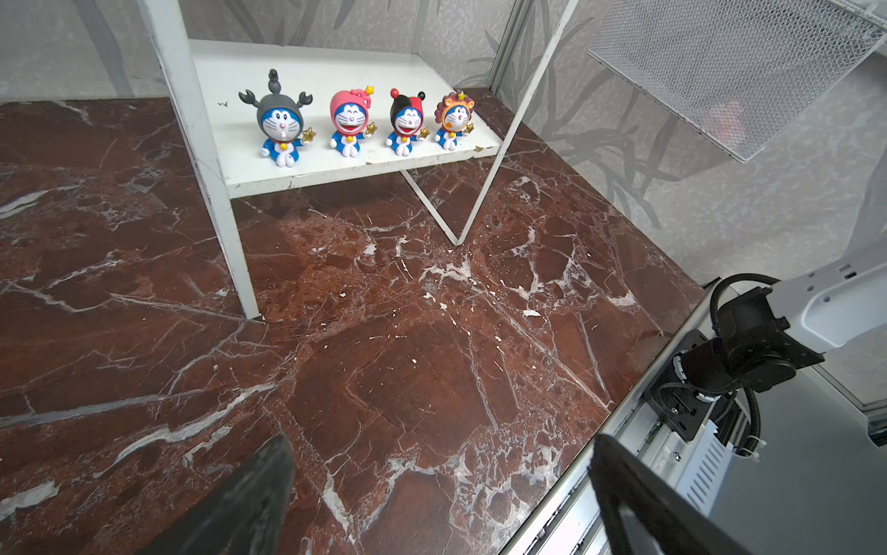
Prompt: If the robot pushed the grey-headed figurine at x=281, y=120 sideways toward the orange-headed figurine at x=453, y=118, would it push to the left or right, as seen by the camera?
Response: Right.

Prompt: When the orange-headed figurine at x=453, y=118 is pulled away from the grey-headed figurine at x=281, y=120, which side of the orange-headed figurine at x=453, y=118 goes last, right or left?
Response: Left.

